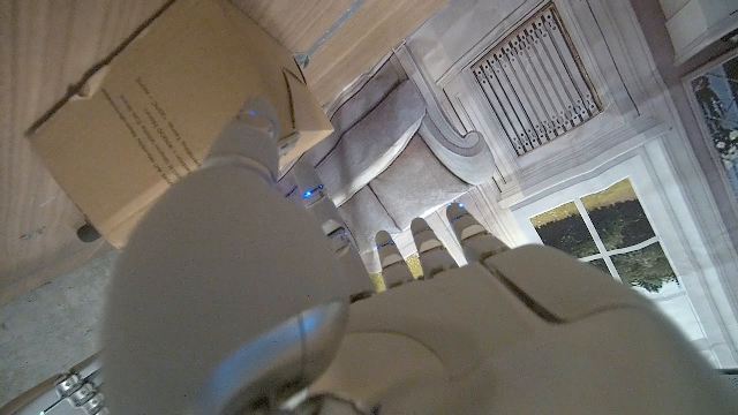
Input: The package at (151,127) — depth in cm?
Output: ~16.4 cm.
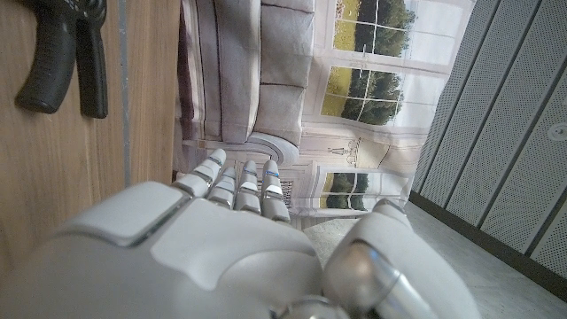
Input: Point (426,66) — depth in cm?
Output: ~64.4 cm.
